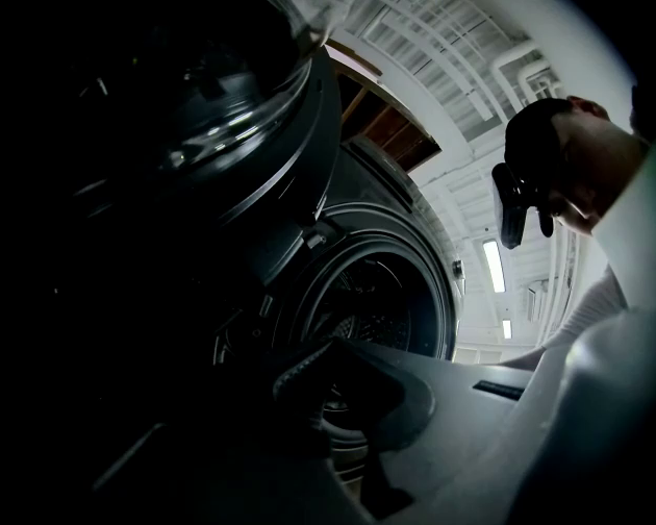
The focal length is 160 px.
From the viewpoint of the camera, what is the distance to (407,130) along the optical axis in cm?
122.1

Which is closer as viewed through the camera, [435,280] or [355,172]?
[355,172]

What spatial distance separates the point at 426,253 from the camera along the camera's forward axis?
32.1cm

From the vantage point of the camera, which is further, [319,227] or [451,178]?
[451,178]

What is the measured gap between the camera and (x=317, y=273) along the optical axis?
0.610 feet

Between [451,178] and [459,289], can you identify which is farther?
[451,178]

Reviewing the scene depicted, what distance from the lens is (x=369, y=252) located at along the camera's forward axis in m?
0.237

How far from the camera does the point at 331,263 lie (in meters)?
0.199

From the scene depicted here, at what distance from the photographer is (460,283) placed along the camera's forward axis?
1.287 feet

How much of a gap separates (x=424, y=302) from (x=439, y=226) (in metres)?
0.220

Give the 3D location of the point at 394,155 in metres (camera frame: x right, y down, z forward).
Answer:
(0.762, -1.240, 1.523)

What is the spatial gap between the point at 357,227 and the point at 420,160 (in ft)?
6.389

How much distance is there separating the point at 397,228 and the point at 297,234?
223mm

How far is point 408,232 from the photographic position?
0.297m

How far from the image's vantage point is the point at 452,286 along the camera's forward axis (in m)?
0.342

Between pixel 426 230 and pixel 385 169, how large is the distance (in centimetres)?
16.5

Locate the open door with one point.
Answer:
(234, 133)

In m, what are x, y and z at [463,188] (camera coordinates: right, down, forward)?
(1.543, -0.851, 1.339)
